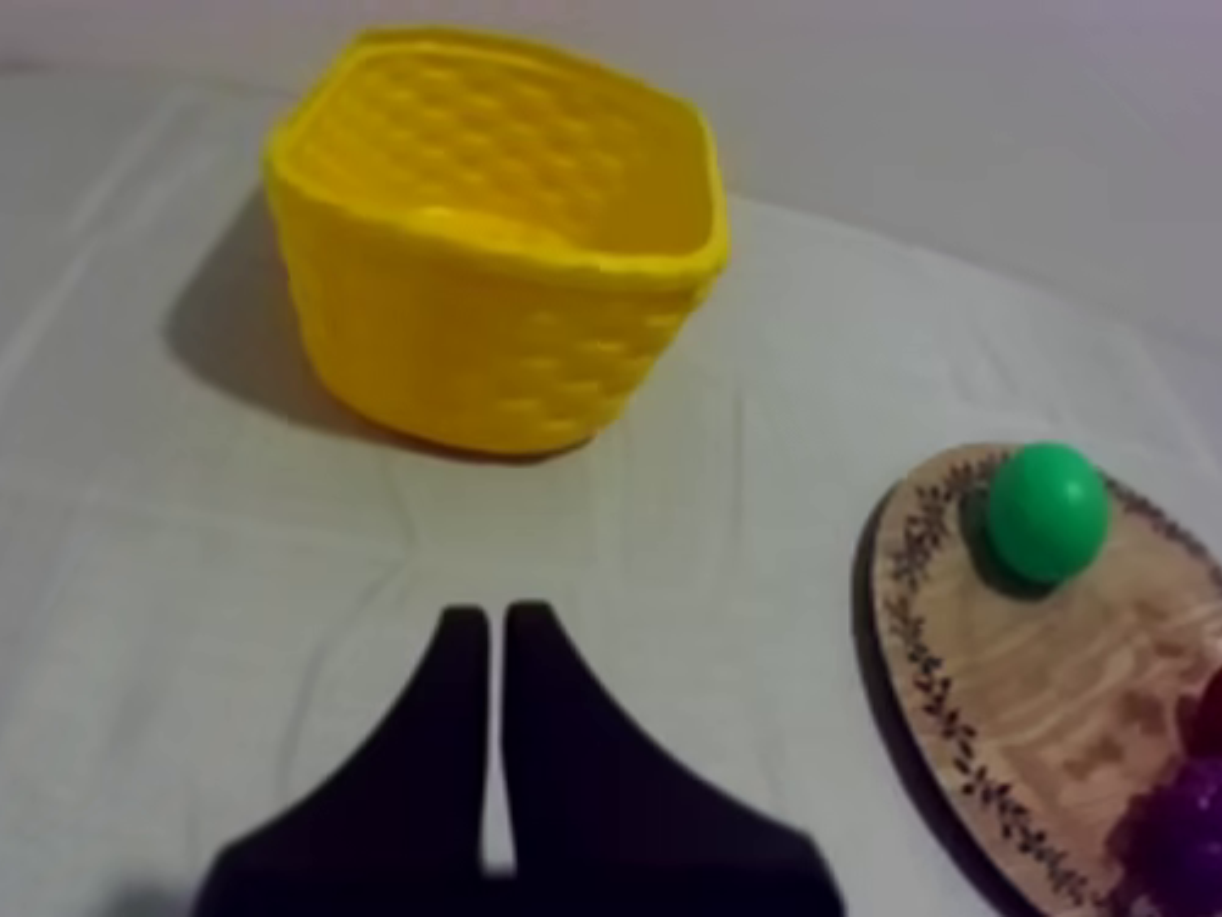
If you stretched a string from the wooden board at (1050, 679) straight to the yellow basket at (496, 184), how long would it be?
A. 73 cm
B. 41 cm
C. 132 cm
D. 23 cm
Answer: B. 41 cm
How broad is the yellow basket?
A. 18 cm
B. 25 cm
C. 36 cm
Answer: A. 18 cm
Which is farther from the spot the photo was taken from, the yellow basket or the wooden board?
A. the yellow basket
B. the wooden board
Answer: A. the yellow basket
